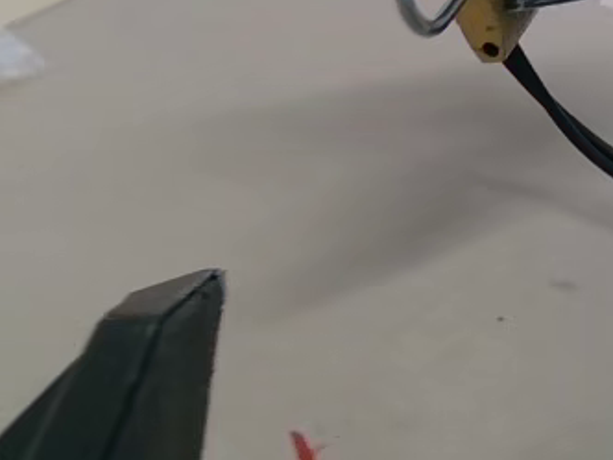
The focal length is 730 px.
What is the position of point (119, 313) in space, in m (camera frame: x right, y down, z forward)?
(-0.020, 0.009, 0.081)

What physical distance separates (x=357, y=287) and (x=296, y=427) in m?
0.062

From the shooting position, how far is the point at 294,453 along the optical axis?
182 millimetres

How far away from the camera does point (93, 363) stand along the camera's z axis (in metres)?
0.073

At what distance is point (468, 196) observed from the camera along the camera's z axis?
11.50 inches

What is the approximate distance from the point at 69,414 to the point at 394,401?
14.5 cm

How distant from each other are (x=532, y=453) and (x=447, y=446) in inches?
0.94

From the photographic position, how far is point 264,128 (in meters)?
0.307

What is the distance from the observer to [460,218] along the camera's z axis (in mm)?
279

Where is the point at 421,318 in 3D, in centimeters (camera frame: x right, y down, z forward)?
(3.7, 2.9, 23.0)

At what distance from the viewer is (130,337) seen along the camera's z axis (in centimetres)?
7.6

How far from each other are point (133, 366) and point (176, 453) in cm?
1.4

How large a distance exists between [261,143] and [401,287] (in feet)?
0.305

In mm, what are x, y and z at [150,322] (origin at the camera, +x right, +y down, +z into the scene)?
(-16, 10, 79)

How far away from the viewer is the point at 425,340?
8.73 inches

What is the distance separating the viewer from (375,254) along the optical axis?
0.834ft

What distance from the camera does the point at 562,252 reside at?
0.271 meters
